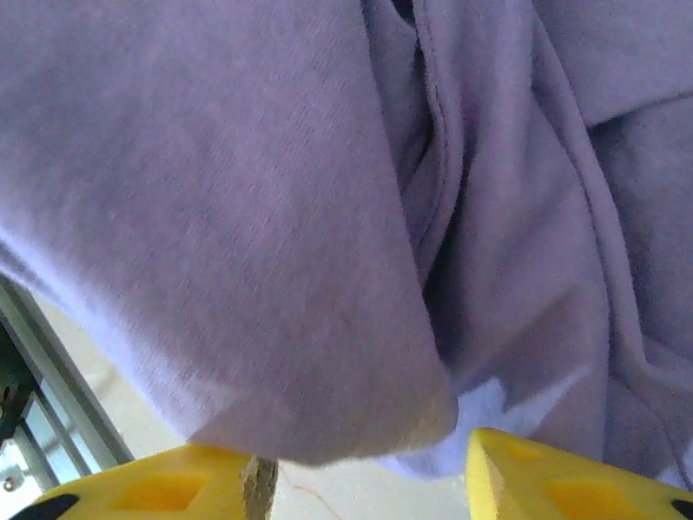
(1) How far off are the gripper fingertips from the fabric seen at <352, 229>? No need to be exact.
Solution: Estimated at 5 cm.
